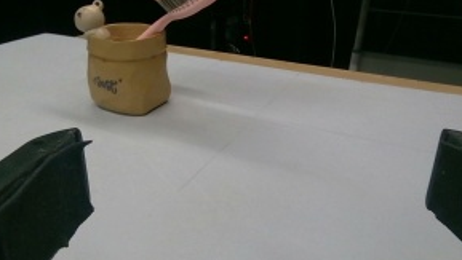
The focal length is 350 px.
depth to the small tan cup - 328 millimetres
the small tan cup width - 75 millimetres
